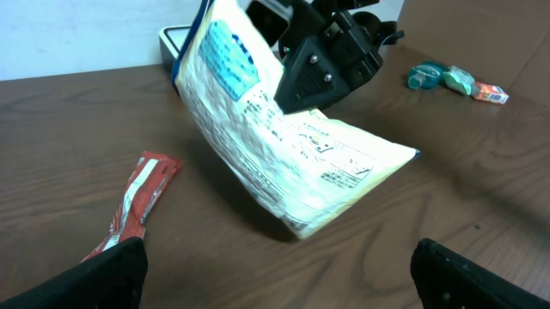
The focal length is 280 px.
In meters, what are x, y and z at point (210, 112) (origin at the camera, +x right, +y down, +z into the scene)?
(-0.058, -0.038, 0.246)

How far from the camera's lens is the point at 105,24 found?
0.50 m

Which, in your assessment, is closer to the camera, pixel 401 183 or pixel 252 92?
pixel 252 92

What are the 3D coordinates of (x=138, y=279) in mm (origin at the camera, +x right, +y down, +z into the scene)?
(-49, 44, 98)

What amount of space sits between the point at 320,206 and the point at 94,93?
44.8 centimetres

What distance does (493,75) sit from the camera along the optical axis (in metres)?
0.80

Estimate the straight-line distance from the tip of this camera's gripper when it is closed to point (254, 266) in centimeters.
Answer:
20.1

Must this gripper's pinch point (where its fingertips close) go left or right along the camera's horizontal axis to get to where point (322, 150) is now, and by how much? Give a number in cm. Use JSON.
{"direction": "right", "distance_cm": 3.9}

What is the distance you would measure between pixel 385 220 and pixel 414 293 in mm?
92

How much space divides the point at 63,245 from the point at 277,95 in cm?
25.0

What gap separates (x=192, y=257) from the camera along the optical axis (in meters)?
0.28

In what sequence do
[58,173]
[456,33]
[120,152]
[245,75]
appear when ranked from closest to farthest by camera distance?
[245,75]
[58,173]
[120,152]
[456,33]

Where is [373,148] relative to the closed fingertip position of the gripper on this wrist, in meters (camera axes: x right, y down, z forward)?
(0.079, -0.039, 0.130)

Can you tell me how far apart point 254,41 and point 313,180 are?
124 millimetres

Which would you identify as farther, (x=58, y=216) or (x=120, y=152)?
(x=120, y=152)

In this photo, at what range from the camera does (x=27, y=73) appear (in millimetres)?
481

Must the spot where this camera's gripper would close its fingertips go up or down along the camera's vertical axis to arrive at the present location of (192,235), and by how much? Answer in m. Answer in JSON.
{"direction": "down", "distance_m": 0.052}

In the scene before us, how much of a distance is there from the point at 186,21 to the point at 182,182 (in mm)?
394

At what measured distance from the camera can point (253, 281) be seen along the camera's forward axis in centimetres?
26.7

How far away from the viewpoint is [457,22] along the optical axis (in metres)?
0.82

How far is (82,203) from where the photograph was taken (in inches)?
12.00

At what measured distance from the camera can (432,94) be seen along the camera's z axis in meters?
0.69

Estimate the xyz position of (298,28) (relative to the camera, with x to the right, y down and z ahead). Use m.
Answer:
(0.020, -0.119, 0.261)

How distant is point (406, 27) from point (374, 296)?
3.111 feet

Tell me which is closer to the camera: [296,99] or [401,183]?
[296,99]

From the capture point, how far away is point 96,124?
1.357ft

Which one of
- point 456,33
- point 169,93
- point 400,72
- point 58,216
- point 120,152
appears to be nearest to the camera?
point 58,216
